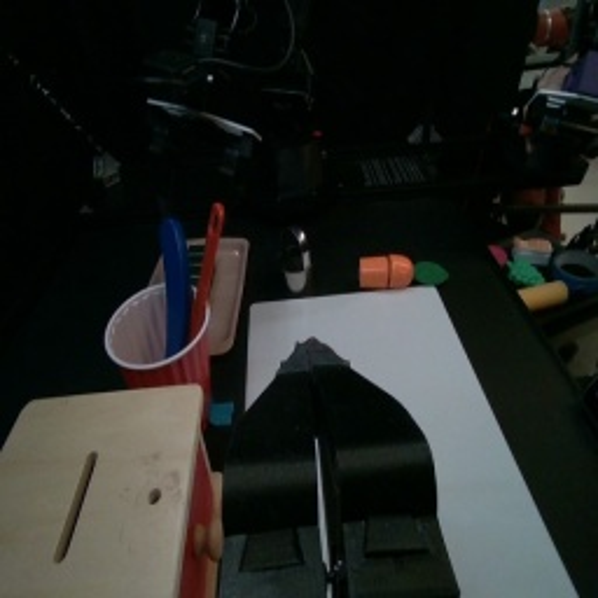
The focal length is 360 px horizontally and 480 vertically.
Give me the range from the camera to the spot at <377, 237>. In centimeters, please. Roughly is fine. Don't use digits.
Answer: sixty-one centimetres
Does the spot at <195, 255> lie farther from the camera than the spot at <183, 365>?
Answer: yes
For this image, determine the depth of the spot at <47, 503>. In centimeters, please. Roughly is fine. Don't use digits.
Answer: twenty-three centimetres
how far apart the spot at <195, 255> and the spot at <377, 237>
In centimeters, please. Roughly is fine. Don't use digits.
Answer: thirty centimetres
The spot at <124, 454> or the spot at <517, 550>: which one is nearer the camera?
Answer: the spot at <124, 454>
